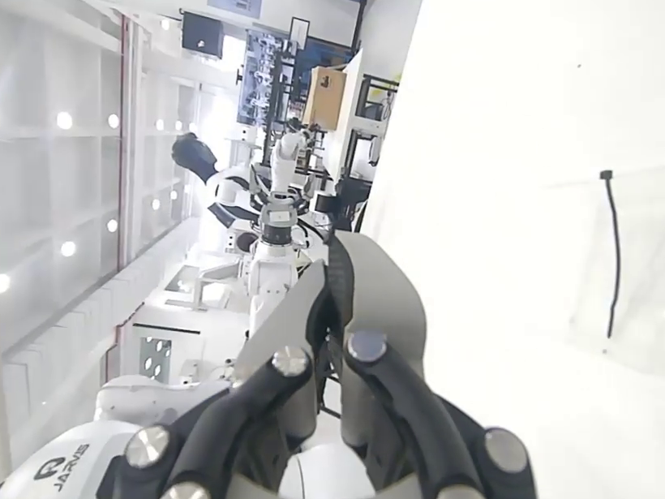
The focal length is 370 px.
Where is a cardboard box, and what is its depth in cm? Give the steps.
Position in the image: (328, 83)
Opposite edges: (319, 125), (330, 69)
Apparent size = sqrt((330 - 319)**2 + (125 - 69)**2) = 57 px
True size ~ 28.9 cm
Depth = focal length * true size / apparent size = 370 * 28.9 / 57 = 187.6 cm
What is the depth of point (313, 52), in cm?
439.9
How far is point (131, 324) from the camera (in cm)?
503.4
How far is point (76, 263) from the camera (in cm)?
429.2
